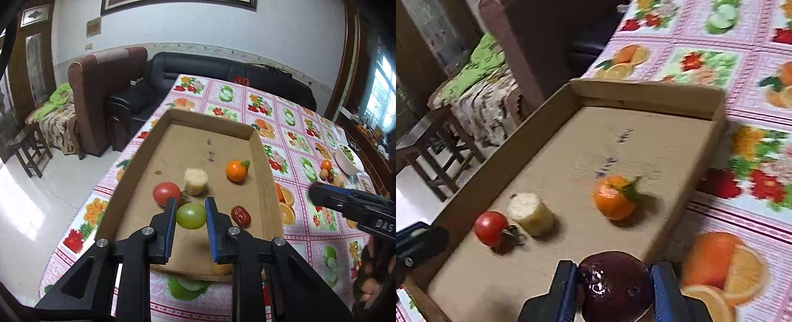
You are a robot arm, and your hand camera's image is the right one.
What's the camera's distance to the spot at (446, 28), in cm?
It's roughly 287.8 cm from the lens.

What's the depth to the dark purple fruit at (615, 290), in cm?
10.8 cm or so.

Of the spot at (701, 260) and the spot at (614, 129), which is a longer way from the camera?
That would be the spot at (614, 129).

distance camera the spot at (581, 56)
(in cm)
About 139.0 cm.

